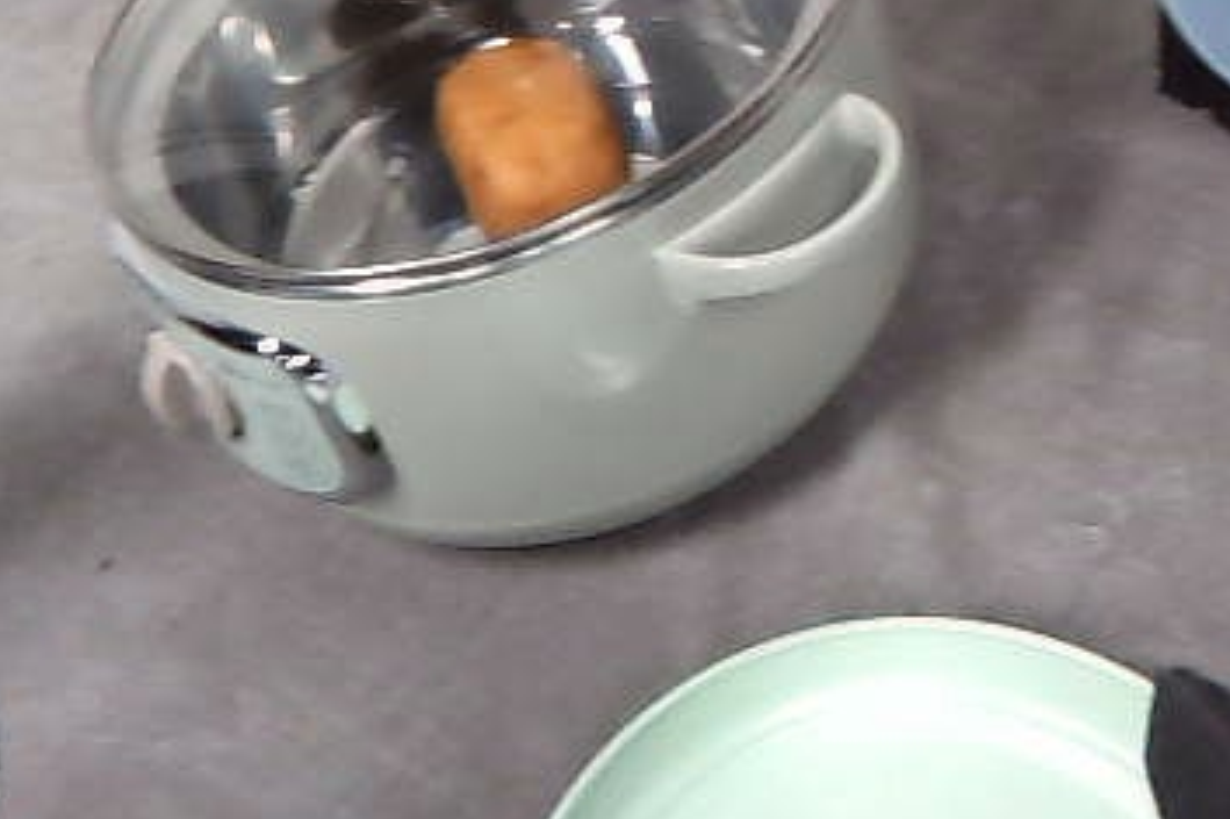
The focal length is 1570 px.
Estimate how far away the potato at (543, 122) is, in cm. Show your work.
Physical span: about 5.3 cm
Edges: (451, 159), (606, 98)
Span in the image = sqrt((606 - 451)^2 + (159 - 98)^2) = 167 px
Distance = focal length * physical span / span in the image = 1570 * 5.3 / 167 = 49.8 cm
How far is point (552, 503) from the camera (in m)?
0.45
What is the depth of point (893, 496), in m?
0.48
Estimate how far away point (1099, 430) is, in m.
0.47
